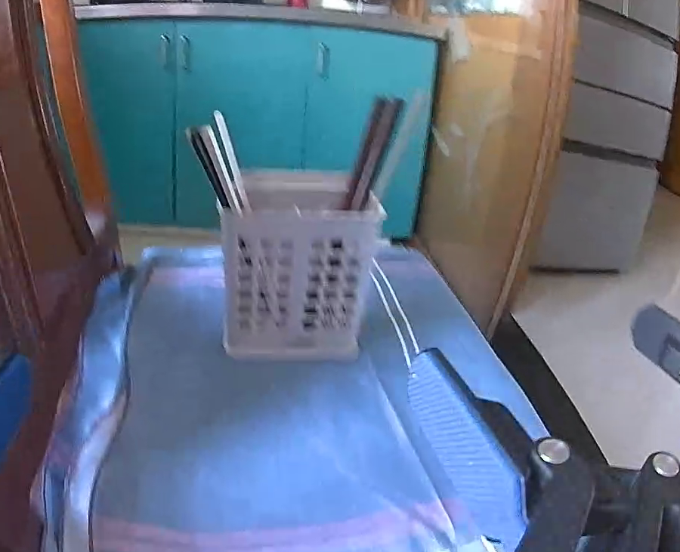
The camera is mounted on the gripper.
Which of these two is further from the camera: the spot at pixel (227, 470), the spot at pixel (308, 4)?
spot at pixel (308, 4)
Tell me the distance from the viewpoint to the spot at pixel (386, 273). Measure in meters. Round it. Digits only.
0.6
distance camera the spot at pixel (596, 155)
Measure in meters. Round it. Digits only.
1.5
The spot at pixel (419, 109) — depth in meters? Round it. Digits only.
1.5
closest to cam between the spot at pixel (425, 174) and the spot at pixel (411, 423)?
spot at pixel (411, 423)
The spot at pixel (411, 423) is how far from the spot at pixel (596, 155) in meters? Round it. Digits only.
1.5
